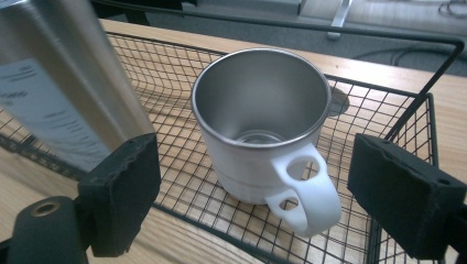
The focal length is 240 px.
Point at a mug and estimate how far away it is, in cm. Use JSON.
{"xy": [259, 127], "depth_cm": 23.8}
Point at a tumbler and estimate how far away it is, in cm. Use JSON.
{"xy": [61, 83], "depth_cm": 14.9}
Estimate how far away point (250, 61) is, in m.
0.181
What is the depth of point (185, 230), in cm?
20.3
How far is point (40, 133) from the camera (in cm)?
17.4
